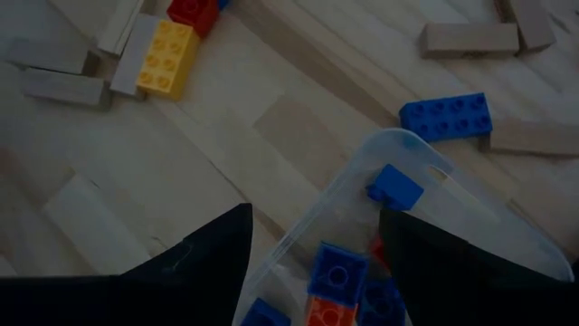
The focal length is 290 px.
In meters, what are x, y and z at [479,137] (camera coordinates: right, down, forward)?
(0.160, -0.023, 0.247)

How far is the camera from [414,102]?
0.24m

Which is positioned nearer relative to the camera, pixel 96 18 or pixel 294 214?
pixel 294 214

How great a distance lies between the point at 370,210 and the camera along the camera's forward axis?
0.801 ft

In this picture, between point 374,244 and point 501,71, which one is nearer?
point 374,244

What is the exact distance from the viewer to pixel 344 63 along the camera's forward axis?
0.27 metres

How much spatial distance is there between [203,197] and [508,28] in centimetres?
29.9

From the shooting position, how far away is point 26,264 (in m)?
0.25

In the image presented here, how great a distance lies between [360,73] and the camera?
0.26 m

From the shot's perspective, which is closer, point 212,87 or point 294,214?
point 294,214

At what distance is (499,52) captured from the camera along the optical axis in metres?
0.25

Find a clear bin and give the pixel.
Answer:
[412,158]

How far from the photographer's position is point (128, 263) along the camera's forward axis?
0.25m

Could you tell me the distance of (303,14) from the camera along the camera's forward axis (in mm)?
274

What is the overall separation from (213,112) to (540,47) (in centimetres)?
28.8

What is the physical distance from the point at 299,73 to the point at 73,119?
0.21 metres

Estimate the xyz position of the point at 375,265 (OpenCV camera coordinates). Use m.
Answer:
(0.068, 0.081, 0.236)

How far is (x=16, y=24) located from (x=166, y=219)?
0.25 meters
